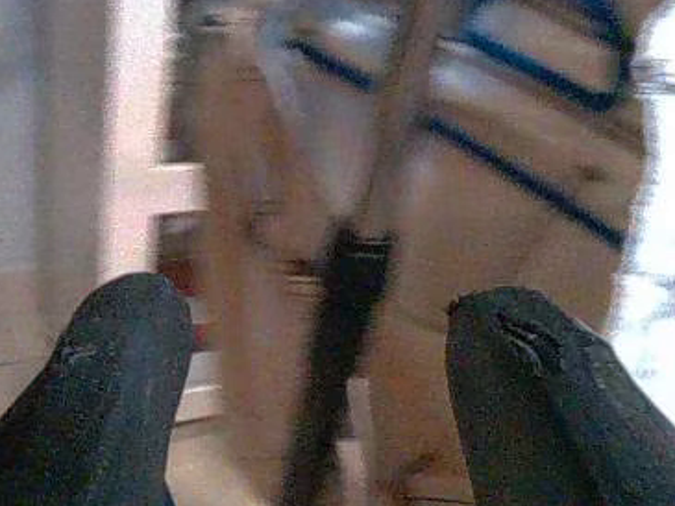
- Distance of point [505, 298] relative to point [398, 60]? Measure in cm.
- 21.6cm
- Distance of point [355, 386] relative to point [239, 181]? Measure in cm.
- 12.4cm
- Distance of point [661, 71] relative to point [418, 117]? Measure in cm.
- 8.7cm
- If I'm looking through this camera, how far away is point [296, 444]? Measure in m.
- 0.400m
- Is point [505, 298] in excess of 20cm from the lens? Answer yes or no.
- No
